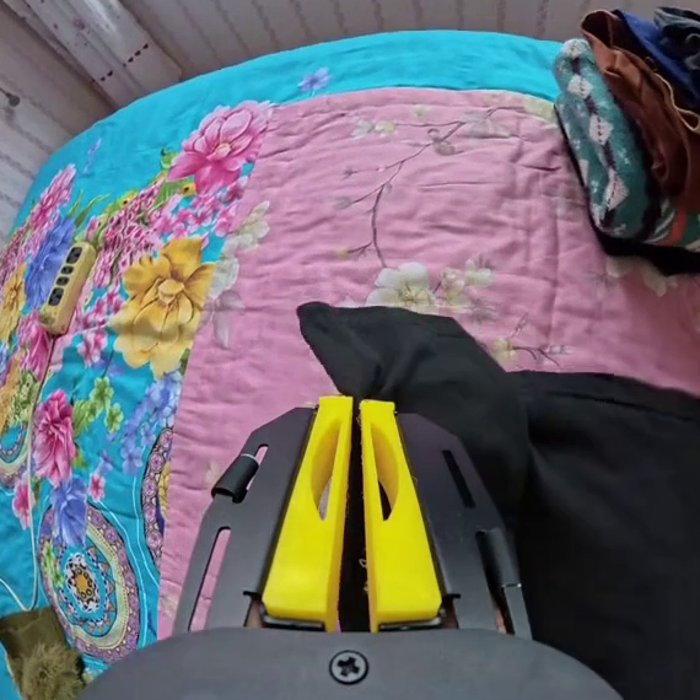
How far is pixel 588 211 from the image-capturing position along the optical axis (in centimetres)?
39.4

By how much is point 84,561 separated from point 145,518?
214mm

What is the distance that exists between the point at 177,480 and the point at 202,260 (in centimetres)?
34.5

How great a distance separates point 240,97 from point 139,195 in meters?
0.31

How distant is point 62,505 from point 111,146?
937 millimetres

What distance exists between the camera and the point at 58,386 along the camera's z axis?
56.4cm

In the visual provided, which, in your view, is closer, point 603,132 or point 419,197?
point 603,132

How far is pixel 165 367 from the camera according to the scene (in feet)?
1.61

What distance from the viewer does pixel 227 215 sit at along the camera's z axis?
0.55m

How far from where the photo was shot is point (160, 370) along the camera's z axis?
0.49 metres

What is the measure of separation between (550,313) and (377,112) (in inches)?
17.36

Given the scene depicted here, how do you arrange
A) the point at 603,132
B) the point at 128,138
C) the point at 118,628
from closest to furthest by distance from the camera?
the point at 603,132, the point at 118,628, the point at 128,138

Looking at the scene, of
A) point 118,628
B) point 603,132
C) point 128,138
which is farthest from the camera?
point 128,138

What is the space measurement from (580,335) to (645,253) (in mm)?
168

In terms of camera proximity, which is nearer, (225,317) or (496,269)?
(496,269)

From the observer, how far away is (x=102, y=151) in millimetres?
780

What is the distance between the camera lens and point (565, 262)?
38.0cm

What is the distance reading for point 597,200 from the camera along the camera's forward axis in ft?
1.13

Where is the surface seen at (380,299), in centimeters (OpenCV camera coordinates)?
(3.7, -6.3, 42.4)

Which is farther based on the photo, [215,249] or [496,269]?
[215,249]

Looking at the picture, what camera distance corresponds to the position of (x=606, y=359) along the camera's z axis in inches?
13.06

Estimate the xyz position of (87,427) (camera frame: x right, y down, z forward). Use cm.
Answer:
(-47.7, 12.4, 50.9)

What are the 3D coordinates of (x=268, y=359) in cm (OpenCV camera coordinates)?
(-10.6, 1.0, 44.2)
